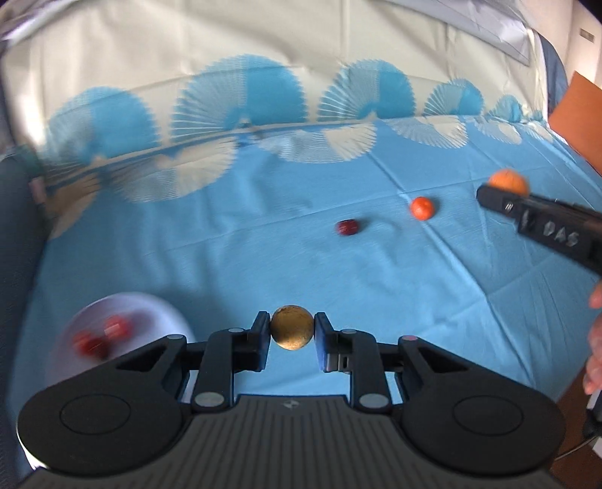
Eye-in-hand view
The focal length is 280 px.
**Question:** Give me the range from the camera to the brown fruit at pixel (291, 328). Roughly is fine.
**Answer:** Roughly 13 cm.

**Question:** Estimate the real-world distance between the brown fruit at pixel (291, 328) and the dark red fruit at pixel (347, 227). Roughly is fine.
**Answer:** Roughly 26 cm.

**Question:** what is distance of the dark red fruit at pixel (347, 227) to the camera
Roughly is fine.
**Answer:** Roughly 37 cm.

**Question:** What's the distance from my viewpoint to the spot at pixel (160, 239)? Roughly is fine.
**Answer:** Roughly 38 cm.

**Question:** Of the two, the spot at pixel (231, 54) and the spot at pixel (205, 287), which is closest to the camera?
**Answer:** The spot at pixel (205, 287).

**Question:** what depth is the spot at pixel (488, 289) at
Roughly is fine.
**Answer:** Roughly 31 cm.

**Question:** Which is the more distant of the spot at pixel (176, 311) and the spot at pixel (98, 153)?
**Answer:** The spot at pixel (98, 153).

